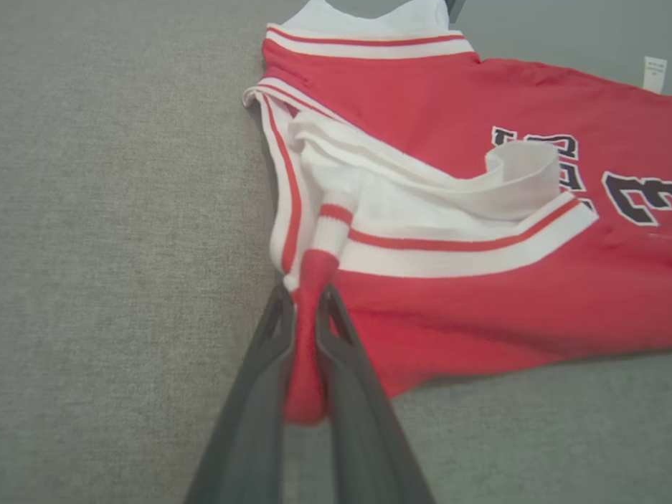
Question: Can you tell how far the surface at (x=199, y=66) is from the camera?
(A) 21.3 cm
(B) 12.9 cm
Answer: (A)

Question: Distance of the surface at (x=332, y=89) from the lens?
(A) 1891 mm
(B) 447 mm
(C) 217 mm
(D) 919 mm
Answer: (C)

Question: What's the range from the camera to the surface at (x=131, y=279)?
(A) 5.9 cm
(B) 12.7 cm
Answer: (B)

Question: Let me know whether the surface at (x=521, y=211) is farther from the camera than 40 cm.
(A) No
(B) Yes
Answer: (A)

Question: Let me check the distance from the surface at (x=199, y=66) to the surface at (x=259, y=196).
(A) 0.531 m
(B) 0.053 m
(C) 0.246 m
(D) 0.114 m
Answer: (D)

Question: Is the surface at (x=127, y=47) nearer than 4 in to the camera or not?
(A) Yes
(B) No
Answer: (B)

